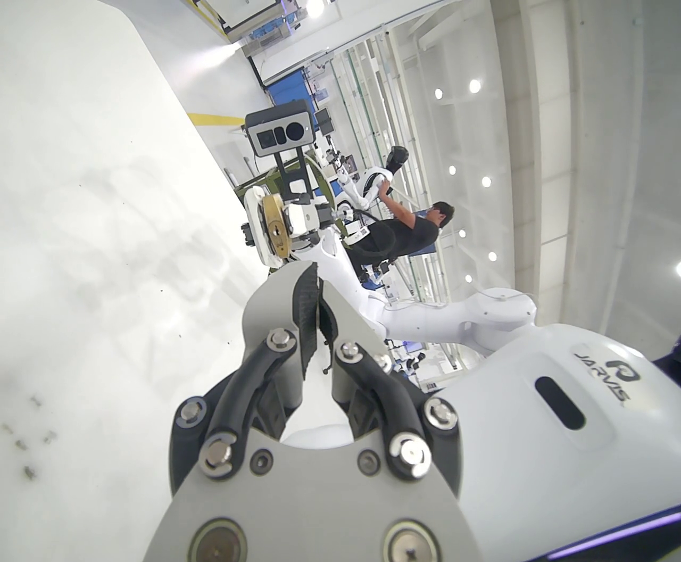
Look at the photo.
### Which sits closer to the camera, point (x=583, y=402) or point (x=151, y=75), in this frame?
point (x=583, y=402)

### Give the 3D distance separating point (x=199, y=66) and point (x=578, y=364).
around 3.62 meters

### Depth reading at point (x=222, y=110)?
around 2.71 meters

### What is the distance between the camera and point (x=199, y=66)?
around 2.51 meters

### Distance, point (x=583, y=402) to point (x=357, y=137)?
around 6.00 meters

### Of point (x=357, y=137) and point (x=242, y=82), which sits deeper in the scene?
point (x=357, y=137)

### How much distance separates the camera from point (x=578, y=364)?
around 0.28 meters

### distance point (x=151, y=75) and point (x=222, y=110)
around 2.84 meters

